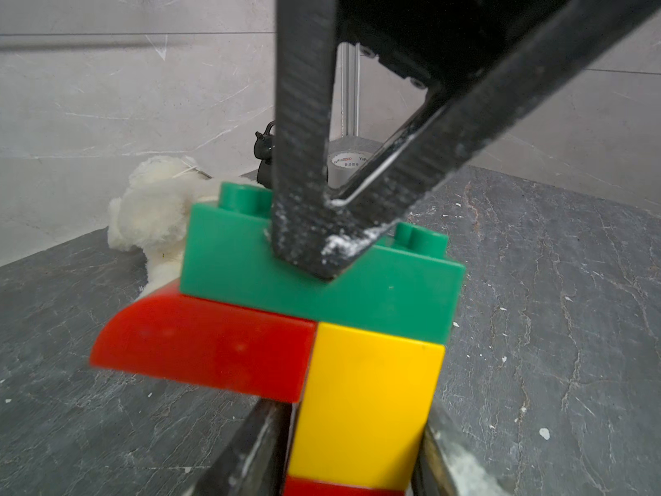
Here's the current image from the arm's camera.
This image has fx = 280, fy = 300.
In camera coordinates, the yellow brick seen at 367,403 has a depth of 7.0 cm.
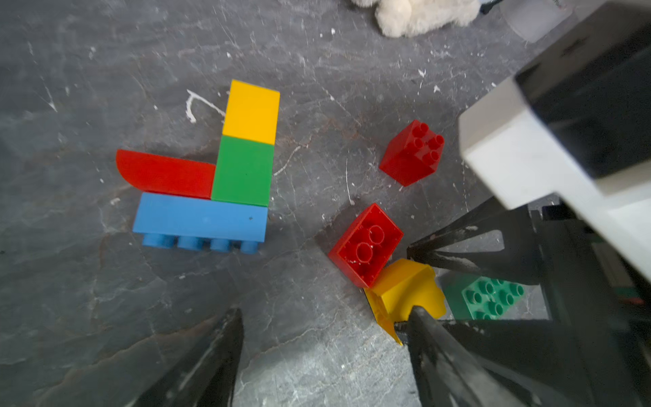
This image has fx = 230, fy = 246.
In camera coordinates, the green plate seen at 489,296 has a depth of 18.6 cm.
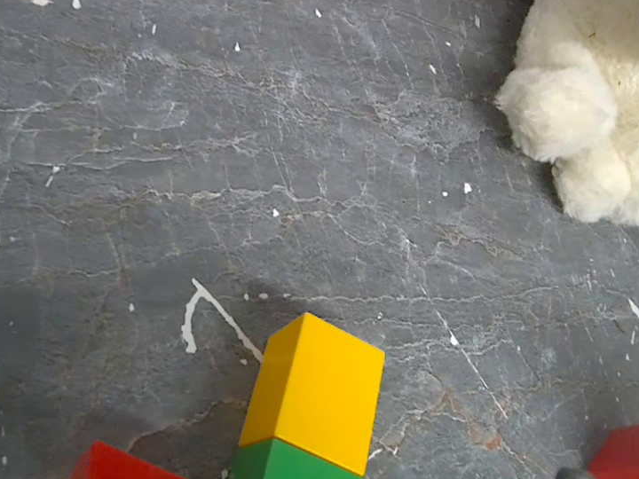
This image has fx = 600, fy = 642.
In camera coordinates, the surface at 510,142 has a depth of 33.9 cm.
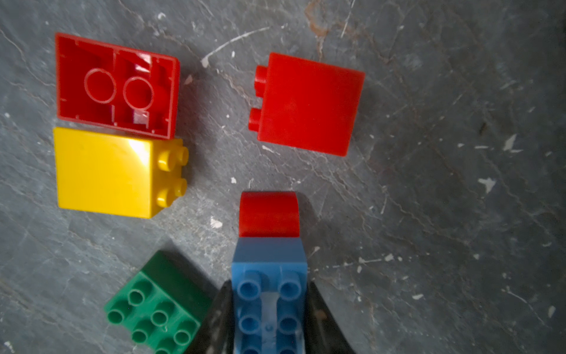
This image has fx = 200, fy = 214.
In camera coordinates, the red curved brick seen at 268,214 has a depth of 10.1 cm.
